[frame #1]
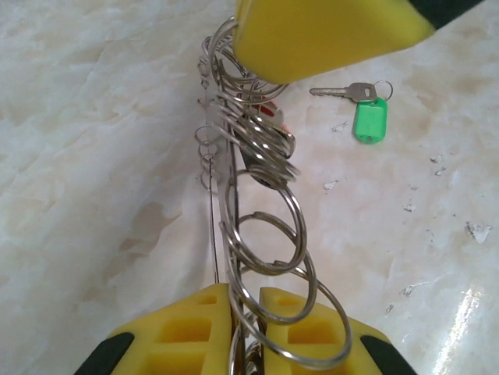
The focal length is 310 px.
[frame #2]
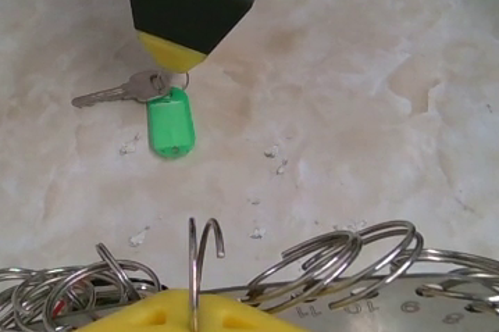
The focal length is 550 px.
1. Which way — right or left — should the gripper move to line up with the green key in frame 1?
right
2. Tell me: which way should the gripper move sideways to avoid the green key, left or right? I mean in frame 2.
right
